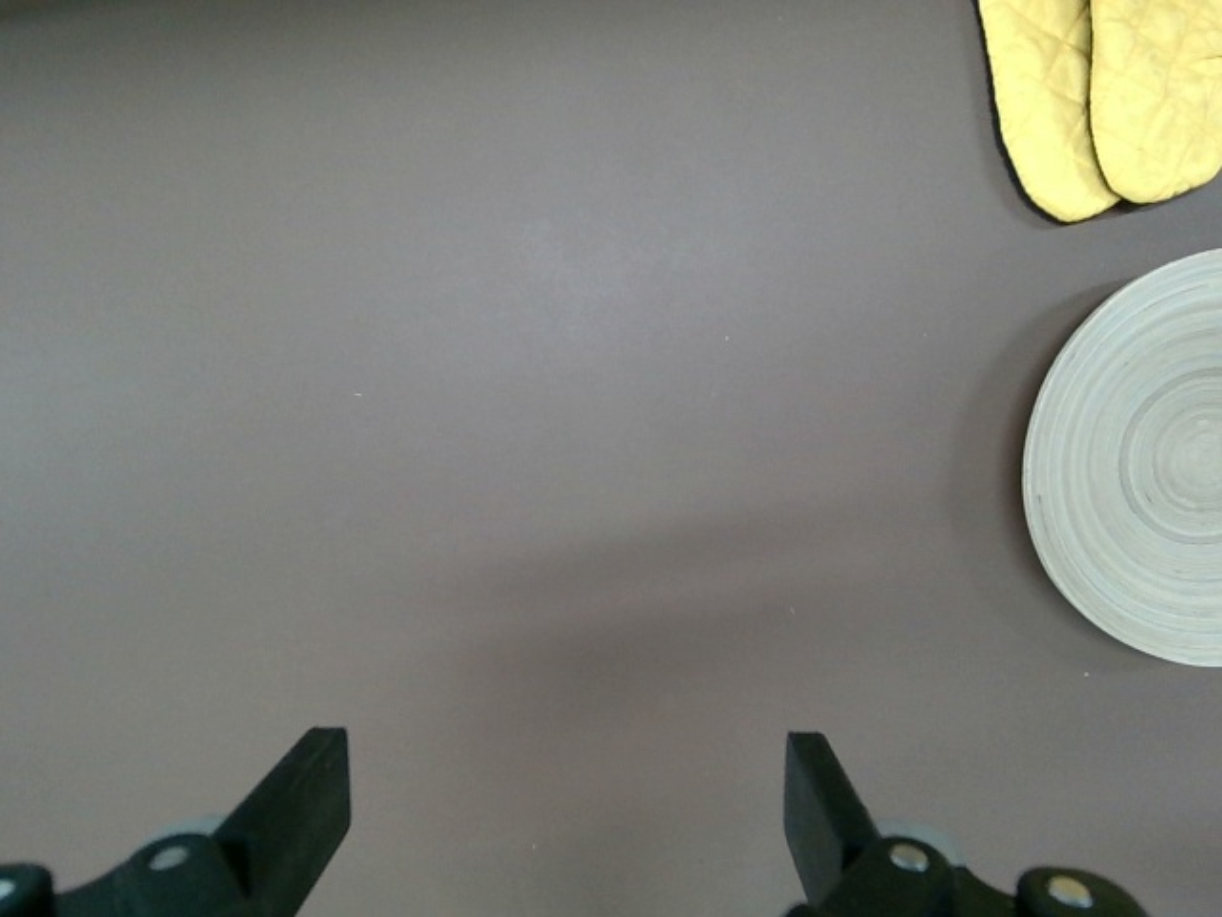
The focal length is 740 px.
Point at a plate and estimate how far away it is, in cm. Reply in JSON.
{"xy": [1121, 459], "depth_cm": 53.9}
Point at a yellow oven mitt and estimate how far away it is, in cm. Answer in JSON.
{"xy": [1037, 39], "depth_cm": 50.8}
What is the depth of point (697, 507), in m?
0.56
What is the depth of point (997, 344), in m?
0.55
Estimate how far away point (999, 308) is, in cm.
54.5
